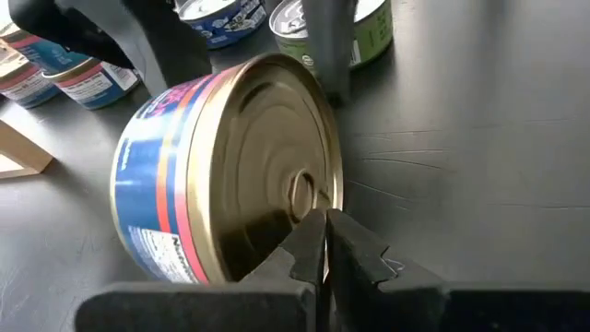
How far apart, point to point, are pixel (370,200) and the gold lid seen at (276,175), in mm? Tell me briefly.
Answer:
The distance separating pixel (370,200) and the gold lid seen at (276,175) is roughly 59 mm.
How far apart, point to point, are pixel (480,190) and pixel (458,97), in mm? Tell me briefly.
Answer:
The distance separating pixel (480,190) and pixel (458,97) is roughly 59 mm.
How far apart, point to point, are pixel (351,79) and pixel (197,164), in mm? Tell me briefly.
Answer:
The distance separating pixel (351,79) and pixel (197,164) is roughly 150 mm.
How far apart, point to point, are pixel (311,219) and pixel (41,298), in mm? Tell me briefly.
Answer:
The distance separating pixel (311,219) and pixel (41,298) is roughly 173 mm.
